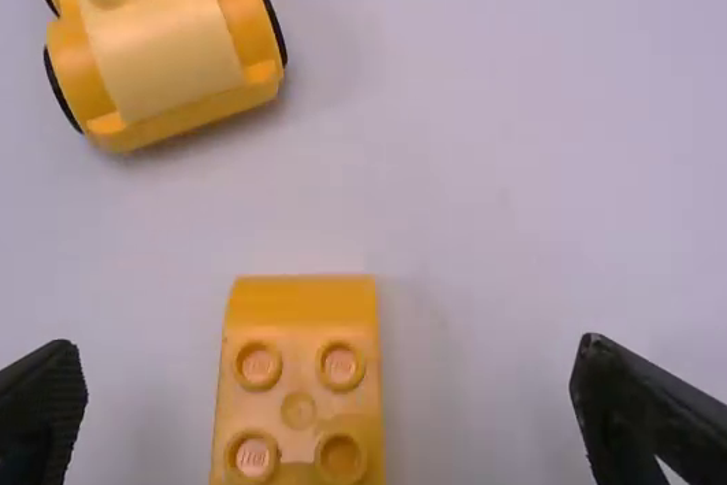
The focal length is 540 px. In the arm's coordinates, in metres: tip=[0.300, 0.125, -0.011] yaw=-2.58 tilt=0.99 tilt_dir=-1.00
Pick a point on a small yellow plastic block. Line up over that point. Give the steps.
Small yellow plastic block: at (297, 425)
Spot straight below the gripper: (325, 367)
Gap right in the image ≈ -0.005 m
Gap up in the image ≈ -0.010 m
Image right, in the arm's axes = (cos(yaw), sin(yaw)) = (cos(-2.58), sin(-2.58)) = (-0.846, -0.533)
Image up, in the arm's axes = (-sin(yaw), cos(yaw)) = (0.533, -0.846)
Move = gap right × image right + gap up × image up = -0.005 × (-0.846, -0.533) + (-0.010) × (0.533, -0.846) = (-0.001, 0.011) m
Goal = tip + move = (0.300, 0.125) + (-0.001, 0.011) = (0.299, 0.136) m
Distance to move = √((-0.001)² + 0.011²) = 0.011 m
Lined up to begin with (within 0.02 m)? 0.011 < 0.02, so yes
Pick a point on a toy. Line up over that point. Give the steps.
Toy: at (166, 41)
Spot straight below the gripper: (325, 367)
Gap right in the image ≈ -0.037 m
Gap up in the image ≈ 0.071 m
Image right, in the arm's axes = (cos(yaw), sin(yaw)) = (cos(-2.58), sin(-2.58)) = (-0.846, -0.533)
Image up, in the arm's axes = (-sin(yaw), cos(yaw)) = (0.533, -0.846)
Move = gap right × image right + gap up × image up = -0.037 × (-0.846, -0.533) + 0.071 × (0.533, -0.846) = (0.069, -0.040) m
Goal = tip + move = (0.300, 0.125) + (0.069, -0.040) = (0.369, 0.085) m
Distance to move = √(0.069² + (-0.040)²) = 0.080 m
Lined up to begin with (within 0.02 m)? 0.080 ≥ 0.02, so no
